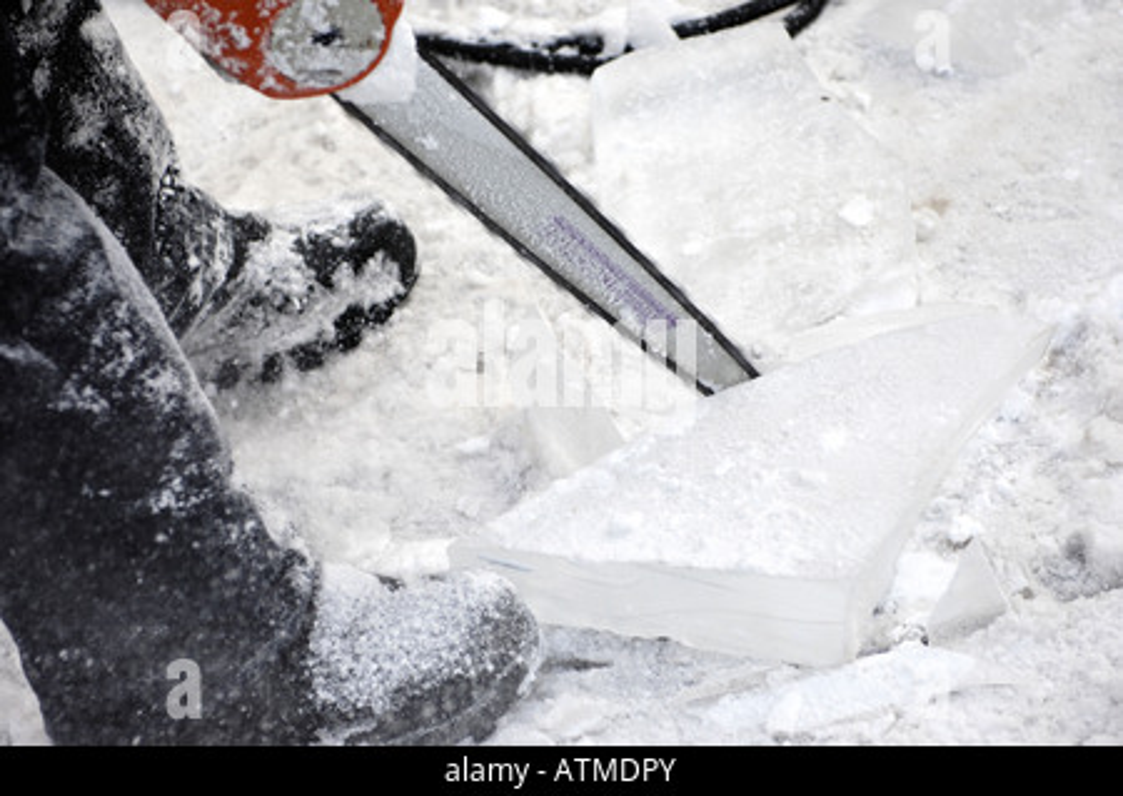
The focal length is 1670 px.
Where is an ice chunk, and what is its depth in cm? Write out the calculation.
Pixel: (764, 497)
Edge pixels: (535, 607), (1044, 343)
Apparent size = sqrt((1044 - 535)^2 + (607 - 343)^2) = 573 px
Actual size ≈ 42.0 cm
Depth = focal length * actual size / apparent size = 1670 * 42.0 / 573 = 122.4 cm
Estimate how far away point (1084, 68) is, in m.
1.648
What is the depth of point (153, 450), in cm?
104.3
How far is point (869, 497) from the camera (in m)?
1.208
